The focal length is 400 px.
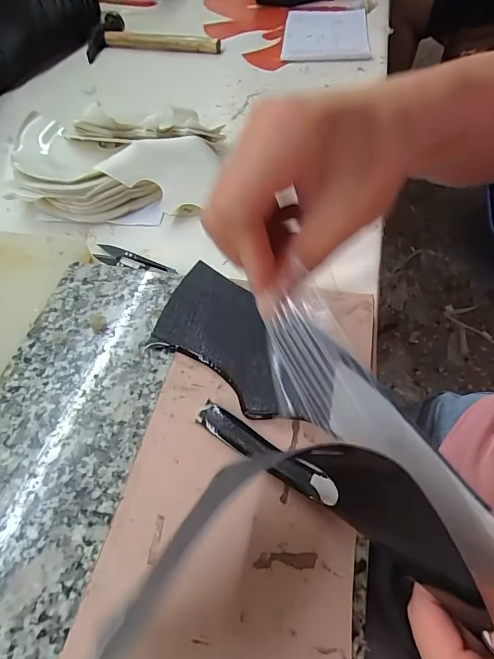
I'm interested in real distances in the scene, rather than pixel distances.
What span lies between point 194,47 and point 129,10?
229 millimetres

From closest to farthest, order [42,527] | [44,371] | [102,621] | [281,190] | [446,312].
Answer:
[281,190] → [102,621] → [42,527] → [44,371] → [446,312]

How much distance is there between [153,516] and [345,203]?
207 millimetres

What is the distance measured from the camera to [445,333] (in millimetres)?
1191

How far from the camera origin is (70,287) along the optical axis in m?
0.355

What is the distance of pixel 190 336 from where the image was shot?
306 mm

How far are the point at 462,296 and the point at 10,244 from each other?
1.297 metres

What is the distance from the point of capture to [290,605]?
0.210 meters

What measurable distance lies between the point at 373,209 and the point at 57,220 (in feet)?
1.235

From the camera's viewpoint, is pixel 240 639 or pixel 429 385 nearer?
pixel 240 639

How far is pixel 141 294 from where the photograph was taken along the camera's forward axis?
1.137 ft

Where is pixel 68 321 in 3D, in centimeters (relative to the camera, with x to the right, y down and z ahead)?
(-15.0, -0.7, 33.2)

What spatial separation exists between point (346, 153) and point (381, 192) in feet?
0.089

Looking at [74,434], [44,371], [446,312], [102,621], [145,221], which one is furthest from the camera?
[446,312]

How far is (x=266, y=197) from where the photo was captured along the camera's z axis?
0.166 metres

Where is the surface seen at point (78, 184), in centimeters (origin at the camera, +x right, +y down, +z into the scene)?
(-17.7, -15.2, 42.1)

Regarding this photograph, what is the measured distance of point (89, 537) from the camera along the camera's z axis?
23.5 centimetres

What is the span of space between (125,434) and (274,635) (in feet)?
0.489

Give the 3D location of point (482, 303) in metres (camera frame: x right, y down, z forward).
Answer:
(0.753, -0.083, 1.264)

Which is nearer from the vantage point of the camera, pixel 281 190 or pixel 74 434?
pixel 281 190

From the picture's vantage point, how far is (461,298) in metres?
1.284

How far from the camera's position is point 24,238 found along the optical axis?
395 millimetres

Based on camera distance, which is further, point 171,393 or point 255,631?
point 171,393
